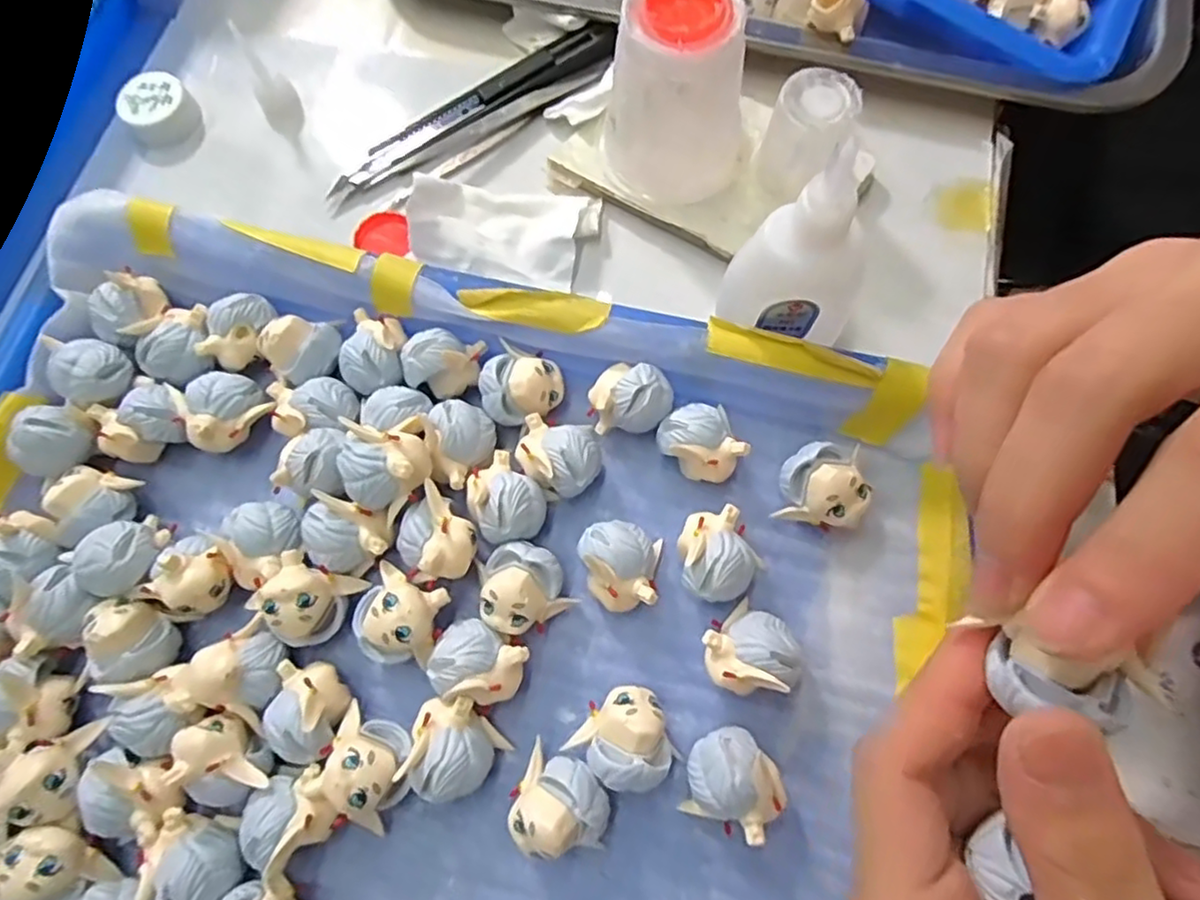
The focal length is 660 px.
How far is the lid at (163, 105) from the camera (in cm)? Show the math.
Endpoints: (132, 77), (185, 141)
True size ~ 3.6 cm
Size in the image = sqrt((185 - 132)**2 + (141 - 77)**2) = 83 px
Depth = focal length * true size / size in the image = 660 * 3.6 / 83 = 28.6 cm
